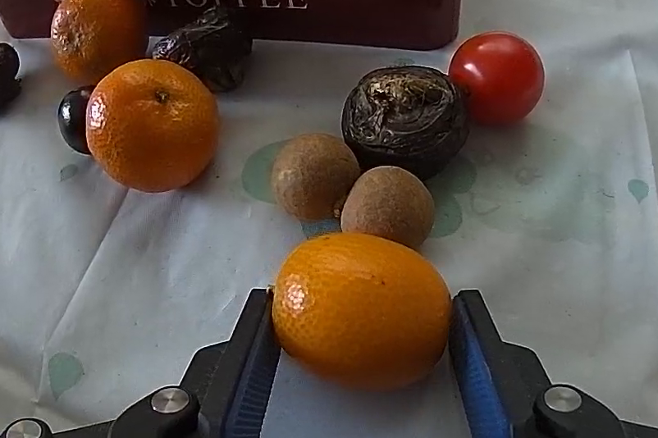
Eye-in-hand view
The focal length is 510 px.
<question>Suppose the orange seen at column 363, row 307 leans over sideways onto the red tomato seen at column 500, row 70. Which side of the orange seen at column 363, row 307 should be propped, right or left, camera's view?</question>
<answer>right</answer>
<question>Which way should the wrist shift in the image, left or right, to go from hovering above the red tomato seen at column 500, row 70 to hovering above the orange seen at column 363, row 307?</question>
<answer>left</answer>
